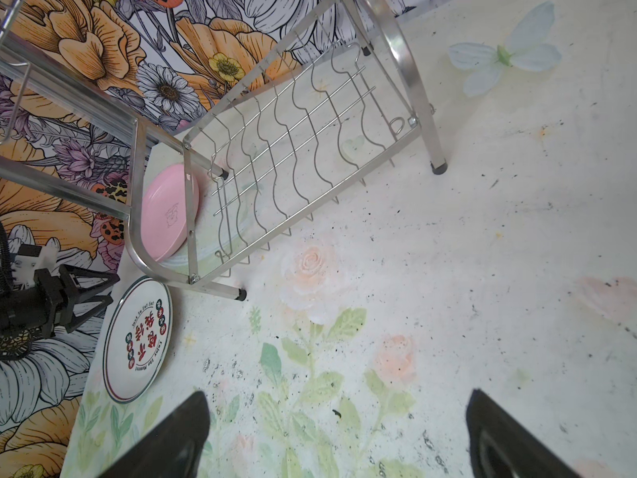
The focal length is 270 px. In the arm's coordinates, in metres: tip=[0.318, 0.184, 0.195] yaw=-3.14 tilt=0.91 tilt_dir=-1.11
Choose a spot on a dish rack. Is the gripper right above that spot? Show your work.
Dish rack: pixel (295, 135)
Going straight down, the gripper lands at: (433, 369)
Error right in the image ~ -0.175 m
Error up in the image ~ 0.321 m
Image right, in the arm's axes = (cos(yaw), sin(yaw)) = (cos(-3.14), sin(-3.14)) = (-1.000, -0.002)
Image up, in the arm's axes = (-sin(yaw), cos(yaw)) = (0.002, -1.000)
Move = error right * image right + error up * image up = -0.175 * (-1.000, -0.002) + 0.321 * (0.002, -1.000) = (0.176, -0.321) m
Goal = tip + move = (0.318, 0.184) + (0.176, -0.321) = (0.494, -0.137) m
Distance to move = sqrt(0.176**2 + (-0.321)**2) = 0.366 m
Lined up (within 0.02 m)? 0.366 >= 0.02, so no
